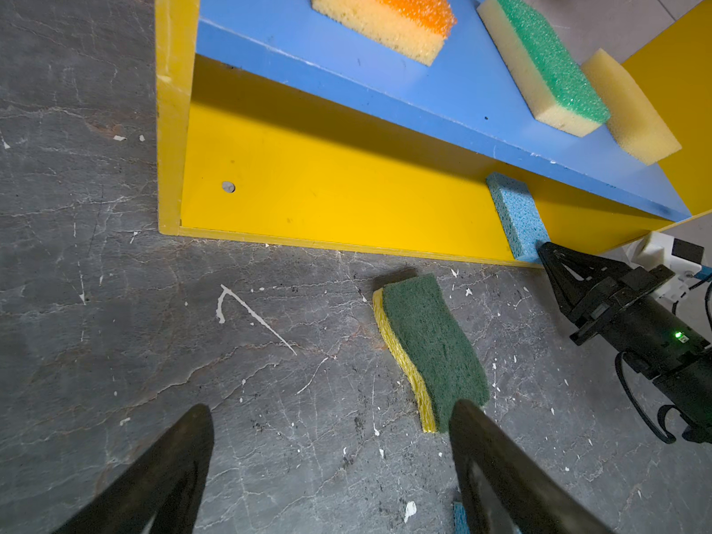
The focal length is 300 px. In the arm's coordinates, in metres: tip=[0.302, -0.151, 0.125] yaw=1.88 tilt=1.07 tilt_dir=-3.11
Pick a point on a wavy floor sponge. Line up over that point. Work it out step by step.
Wavy floor sponge: at (430, 347)
Spot straight below the gripper: (250, 435)
Gap right in the image ≈ 0.132 m
Gap up in the image ≈ 0.059 m
Image right, in the arm's axes = (cos(yaw), sin(yaw)) = (cos(1.88), sin(1.88)) = (-0.304, 0.953)
Image up, in the arm's axes = (-sin(yaw), cos(yaw)) = (-0.953, -0.304)
Move = gap right × image right + gap up × image up = 0.132 × (-0.304, 0.953) + 0.059 × (-0.953, -0.304) = (-0.096, 0.108) m
Target = tip + move = (0.302, -0.151) + (-0.096, 0.108) = (0.206, -0.043) m
Distance to move = √((-0.096)² + 0.108²) = 0.144 m
Already lined up (within 0.02 m)? 0.144 ≥ 0.02, so no
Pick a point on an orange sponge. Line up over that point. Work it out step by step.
Orange sponge: at (409, 26)
Spot straight below the gripper: (250, 435)
Gap right in the image ≈ 0.017 m
Gap up in the image ≈ 0.156 m
Image right, in the arm's axes = (cos(yaw), sin(yaw)) = (cos(1.88), sin(1.88)) = (-0.304, 0.953)
Image up, in the arm's axes = (-sin(yaw), cos(yaw)) = (-0.953, -0.304)
Move = gap right × image right + gap up × image up = 0.017 × (-0.304, 0.953) + 0.156 × (-0.953, -0.304) = (-0.154, -0.031) m
Target = tip + move = (0.302, -0.151) + (-0.154, -0.031) = (0.148, -0.182) m
Distance to move = √((-0.154)² + (-0.031)²) = 0.157 m
Already lined up (within 0.02 m)? 0.157 ≥ 0.02, so no
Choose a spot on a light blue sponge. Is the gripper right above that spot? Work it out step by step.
Light blue sponge: at (525, 230)
Spot straight below the gripper: (250, 435)
Gap right in the image ≈ 0.315 m
Gap up in the image ≈ 0.215 m
Image right, in the arm's axes = (cos(yaw), sin(yaw)) = (cos(1.88), sin(1.88)) = (-0.304, 0.953)
Image up, in the arm's axes = (-sin(yaw), cos(yaw)) = (-0.953, -0.304)
Move = gap right × image right + gap up × image up = 0.315 × (-0.304, 0.953) + 0.215 × (-0.953, -0.304) = (-0.301, 0.235) m
Target = tip + move = (0.302, -0.151) + (-0.301, 0.235) = (0.001, 0.084) m
Distance to move = √((-0.301)² + 0.235²) = 0.382 m
Lined up (within 0.02 m)? 0.382 ≥ 0.02, so no
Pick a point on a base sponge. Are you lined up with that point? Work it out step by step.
Base sponge: at (641, 133)
Spot straight below the gripper: (250, 435)
Gap right in the image ≈ 0.287 m
Gap up in the image ≈ 0.221 m
Image right, in the arm's axes = (cos(yaw), sin(yaw)) = (cos(1.88), sin(1.88)) = (-0.304, 0.953)
Image up, in the arm's axes = (-sin(yaw), cos(yaw)) = (-0.953, -0.304)
Move = gap right × image right + gap up × image up = 0.287 × (-0.304, 0.953) + 0.221 × (-0.953, -0.304) = (-0.298, 0.206) m
Target = tip + move = (0.302, -0.151) + (-0.298, 0.206) = (0.004, 0.055) m
Distance to move = √((-0.298)² + 0.206²) = 0.362 m
Lined up (within 0.02 m)? 0.362 ≥ 0.02, so no
